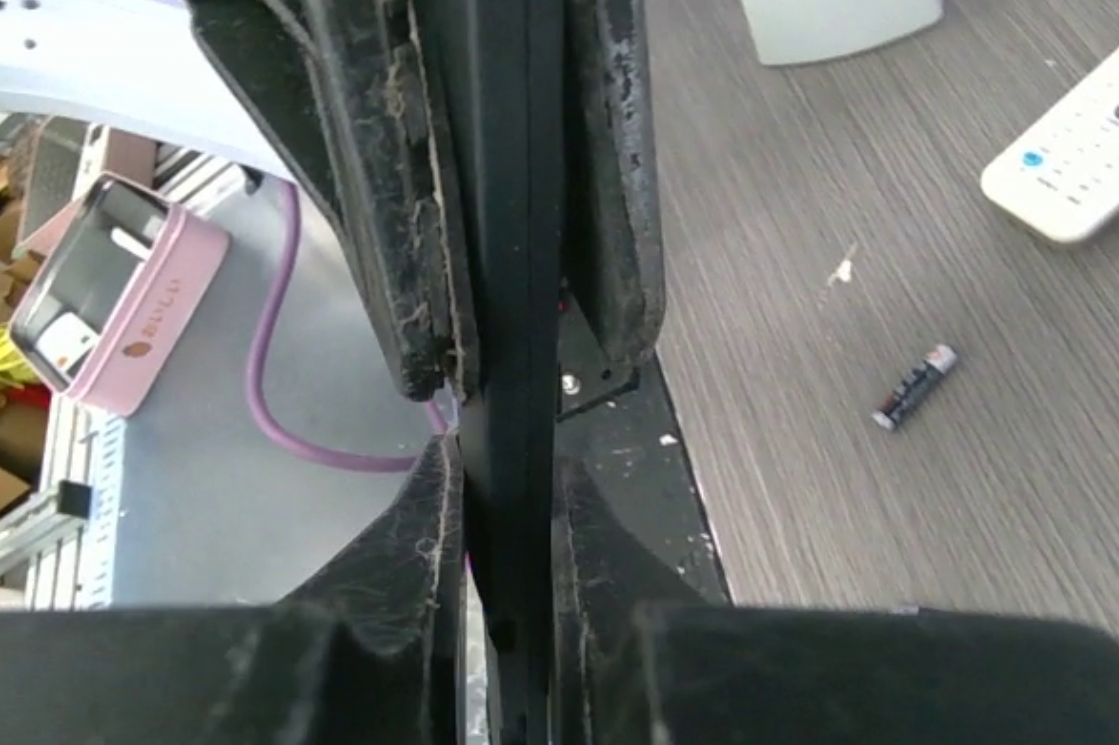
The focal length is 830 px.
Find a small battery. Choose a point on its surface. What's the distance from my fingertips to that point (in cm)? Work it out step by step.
Where the fingertips would meet: pixel (515, 464), depth ≈ 14.9 cm
Small battery: pixel (923, 378), depth ≈ 34.2 cm
Ahead = object depth − fingertip depth = 34.2 − 14.9 = 19.3 cm
Right of the fingertips ≈ 16.6 cm
Down from the fingertips ≈ -1.4 cm
Distance = √(ahead² + right² + down²) = √(19.3² + 16.6² + (-1.4)²) = 25.5 cm
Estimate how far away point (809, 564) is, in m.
0.349
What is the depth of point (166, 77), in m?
0.354
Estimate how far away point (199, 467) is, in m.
0.617
